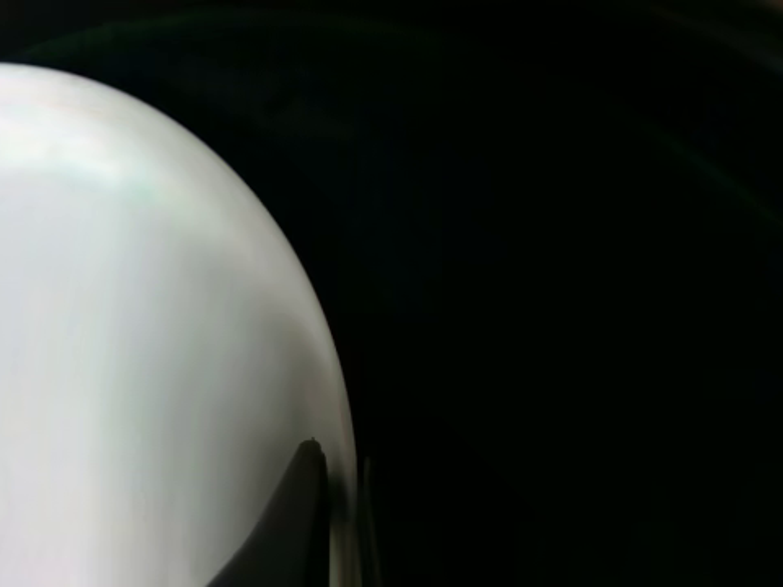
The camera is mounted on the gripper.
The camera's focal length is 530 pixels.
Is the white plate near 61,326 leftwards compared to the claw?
yes
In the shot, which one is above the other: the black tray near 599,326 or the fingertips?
the black tray near 599,326
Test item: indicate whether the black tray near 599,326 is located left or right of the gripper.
right
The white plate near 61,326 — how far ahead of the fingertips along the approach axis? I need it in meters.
0.032 m
